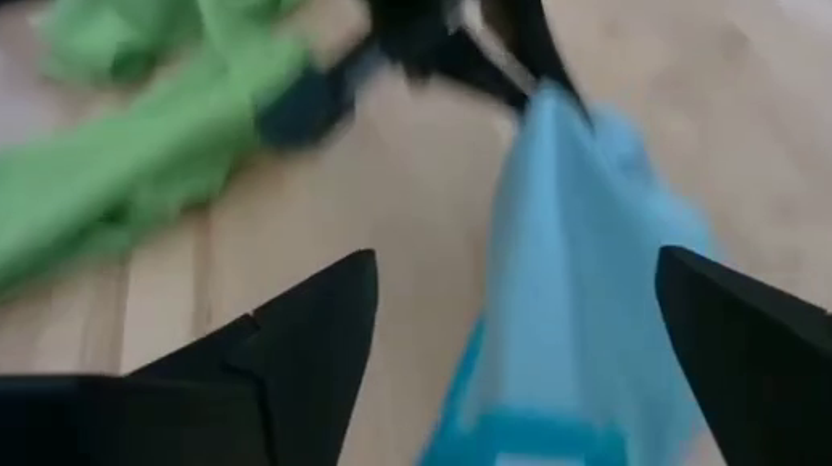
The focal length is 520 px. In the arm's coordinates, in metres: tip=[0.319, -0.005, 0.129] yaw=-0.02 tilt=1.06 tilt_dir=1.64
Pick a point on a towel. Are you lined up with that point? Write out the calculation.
Towel: at (576, 273)
Going straight down, the gripper lands at: (533, 376)
Offset right in the image ≈ 0.018 m
Offset up in the image ≈ 0.037 m
Image right, in the arm's axes = (cos(yaw), sin(yaw)) = (cos(-0.02), sin(-0.02)) = (1.000, -0.020)
Image up, in the arm's axes = (-sin(yaw), cos(yaw)) = (0.020, 1.000)
Move = offset right × image right + offset up × image up = 0.018 × (1.000, -0.020) + 0.037 × (0.020, 1.000) = (0.019, 0.037) m
Goal = tip + move = (0.319, -0.005) + (0.019, 0.037) = (0.338, 0.032) m
Distance to move = √(0.019² + 0.037²) = 0.042 m
Lined up (within 0.02 m)? 0.042 ≥ 0.02, so no
